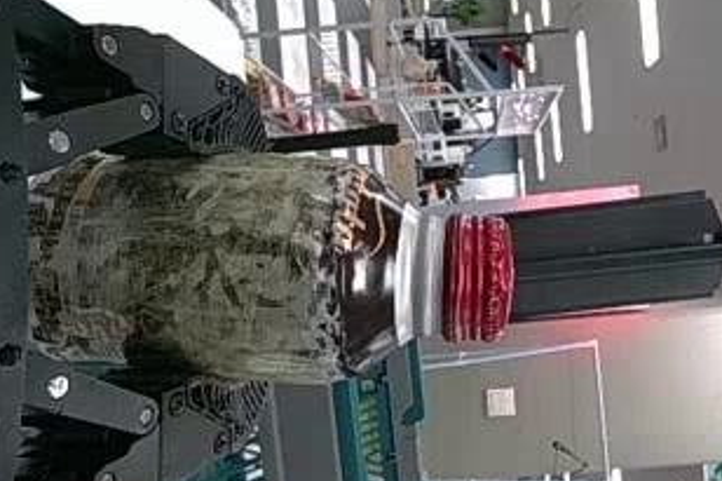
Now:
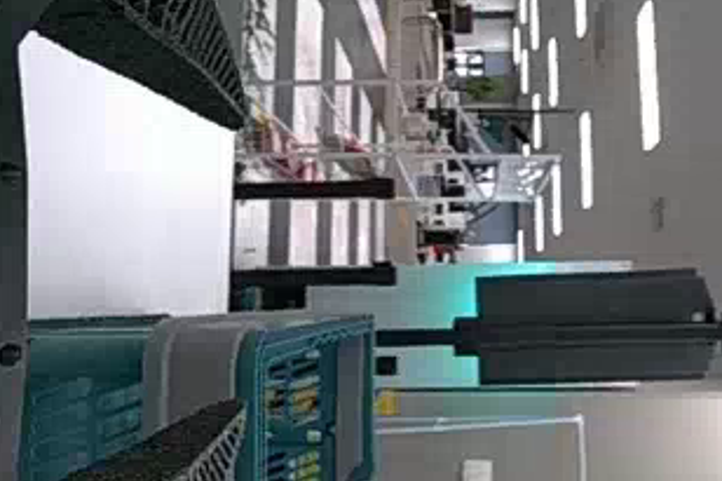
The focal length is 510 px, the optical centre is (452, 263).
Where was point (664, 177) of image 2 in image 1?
[666, 93]
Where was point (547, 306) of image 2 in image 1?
[559, 239]
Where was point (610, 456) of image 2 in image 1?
[625, 375]
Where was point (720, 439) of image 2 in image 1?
out of view
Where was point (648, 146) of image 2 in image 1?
[649, 62]
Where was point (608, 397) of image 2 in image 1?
[621, 320]
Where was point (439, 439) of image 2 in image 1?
[462, 373]
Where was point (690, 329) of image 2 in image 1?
[701, 250]
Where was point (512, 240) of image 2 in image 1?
[512, 169]
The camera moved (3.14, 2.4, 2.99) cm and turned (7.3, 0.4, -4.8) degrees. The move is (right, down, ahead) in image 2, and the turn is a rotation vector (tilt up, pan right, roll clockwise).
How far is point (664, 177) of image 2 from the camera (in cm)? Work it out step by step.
In image 1: (666, 93)
Lens distortion: small
With the camera's turn undone = (666, 93) rotated by (-7.3, -0.4, 4.8) degrees = (666, 180)
Parallax in y = 180 - 177 = 3 px, too small to triangulate
Depth ≈ 405.6 cm
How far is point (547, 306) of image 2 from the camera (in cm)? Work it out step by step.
In image 1: (559, 239)
Lens distortion: small
With the camera's turn undone = (559, 239) rotated by (-7.3, -0.4, 4.8) degrees = (555, 313)
Parallax in x = 555 - 547 = 8 px, too small to triangulate
Depth ≈ 151.7 cm
